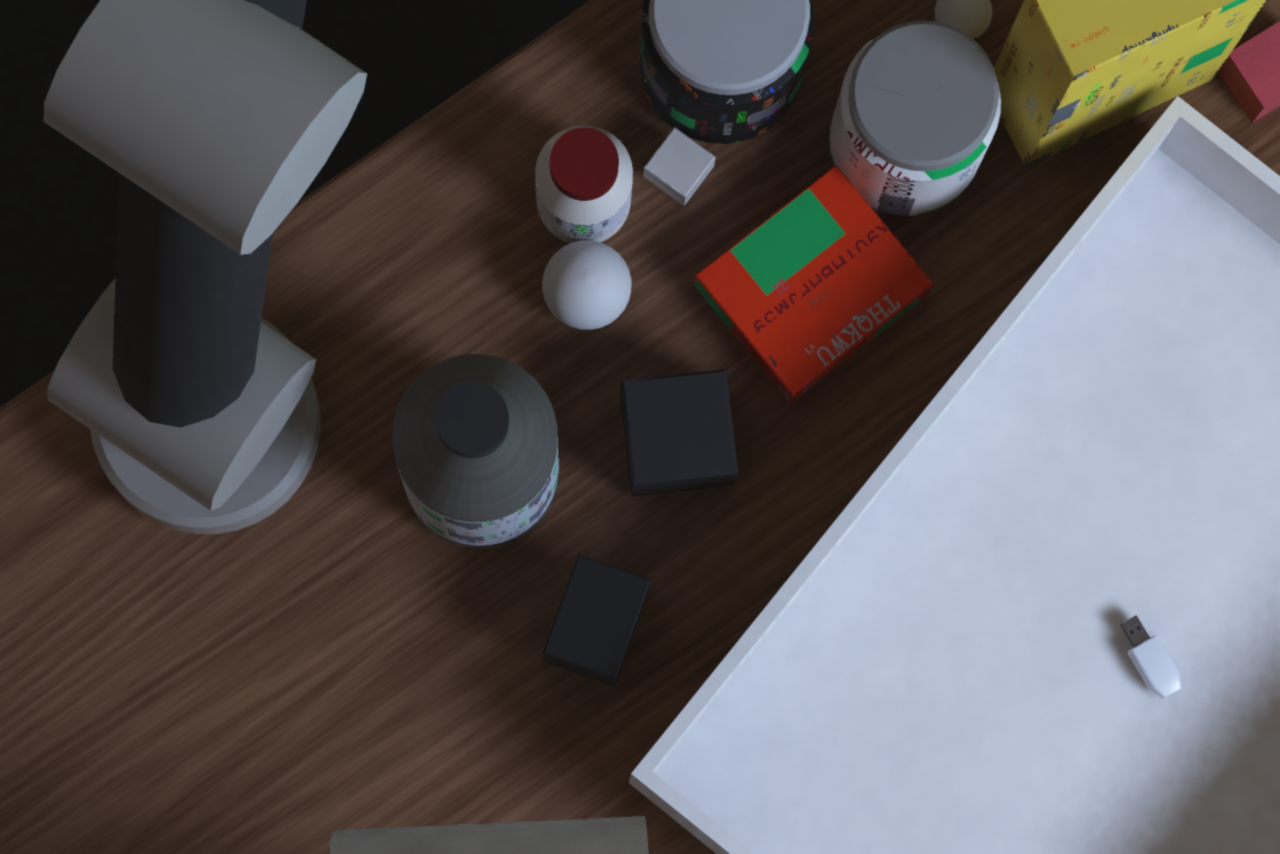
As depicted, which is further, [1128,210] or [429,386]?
[1128,210]

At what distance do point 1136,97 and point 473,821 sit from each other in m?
0.43

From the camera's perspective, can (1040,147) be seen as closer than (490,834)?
No

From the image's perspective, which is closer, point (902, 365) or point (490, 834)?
point (490, 834)

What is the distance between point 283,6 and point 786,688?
1.774 feet

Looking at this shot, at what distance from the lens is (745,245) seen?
1943mm

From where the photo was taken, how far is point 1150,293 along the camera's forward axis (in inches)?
77.43

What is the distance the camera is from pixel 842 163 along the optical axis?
6.368 ft

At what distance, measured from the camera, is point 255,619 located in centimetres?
194.3

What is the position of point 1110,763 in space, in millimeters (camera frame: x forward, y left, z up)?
(1938, -209, -149)

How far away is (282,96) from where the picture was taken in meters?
1.47

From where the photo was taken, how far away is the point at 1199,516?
195.4cm

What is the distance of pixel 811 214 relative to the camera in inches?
76.58

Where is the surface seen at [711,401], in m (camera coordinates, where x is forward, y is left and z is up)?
(1.913, -0.031, 0.011)

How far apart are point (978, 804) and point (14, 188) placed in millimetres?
928

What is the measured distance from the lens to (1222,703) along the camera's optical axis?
1.94 metres

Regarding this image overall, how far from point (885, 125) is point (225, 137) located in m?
0.47
